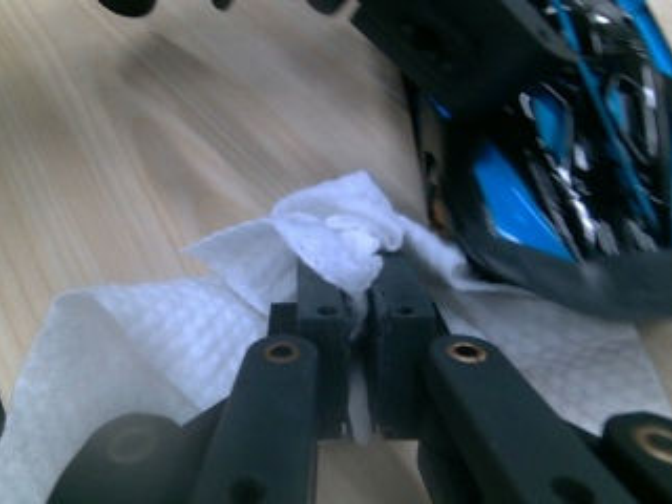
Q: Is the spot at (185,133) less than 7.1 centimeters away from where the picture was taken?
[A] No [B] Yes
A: A
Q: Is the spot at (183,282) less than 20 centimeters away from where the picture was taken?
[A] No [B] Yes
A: B
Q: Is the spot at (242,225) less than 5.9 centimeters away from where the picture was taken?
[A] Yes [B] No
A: B
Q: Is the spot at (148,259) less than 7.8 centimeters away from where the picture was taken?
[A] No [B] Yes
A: A
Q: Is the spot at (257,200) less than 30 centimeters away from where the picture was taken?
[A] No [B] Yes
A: B
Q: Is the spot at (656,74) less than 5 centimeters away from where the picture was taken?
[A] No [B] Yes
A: A
